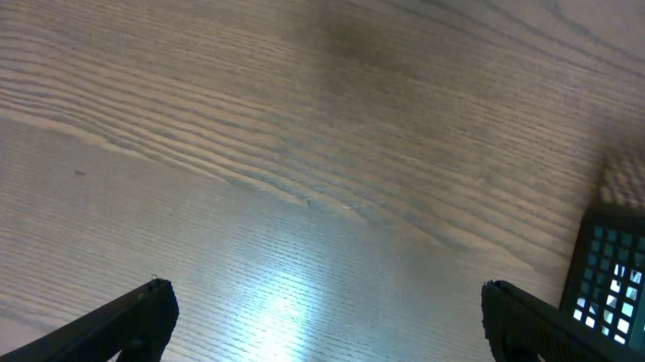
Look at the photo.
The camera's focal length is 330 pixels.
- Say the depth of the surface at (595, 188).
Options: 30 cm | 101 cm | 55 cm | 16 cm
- 30 cm
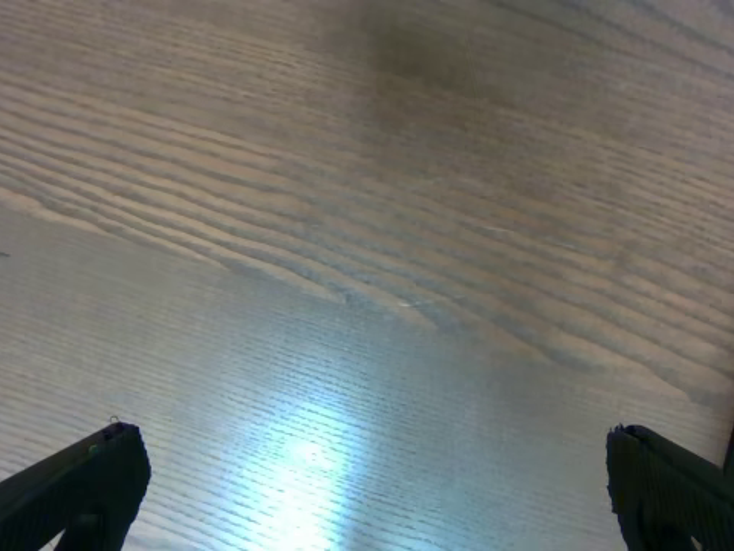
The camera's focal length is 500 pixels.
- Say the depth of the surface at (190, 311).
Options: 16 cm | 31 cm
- 31 cm
